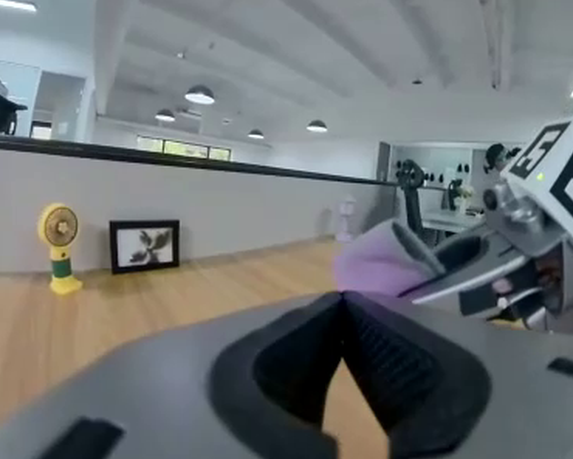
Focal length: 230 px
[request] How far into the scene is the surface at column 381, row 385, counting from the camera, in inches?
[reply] 3.2 inches
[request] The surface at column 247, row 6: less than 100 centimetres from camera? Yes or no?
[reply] no
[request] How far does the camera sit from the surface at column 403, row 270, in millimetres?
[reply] 156 millimetres
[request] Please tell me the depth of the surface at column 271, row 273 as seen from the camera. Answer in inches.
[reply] 23.2 inches
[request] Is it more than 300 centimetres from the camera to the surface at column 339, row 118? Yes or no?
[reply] yes
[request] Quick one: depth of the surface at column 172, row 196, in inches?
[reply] 21.6 inches
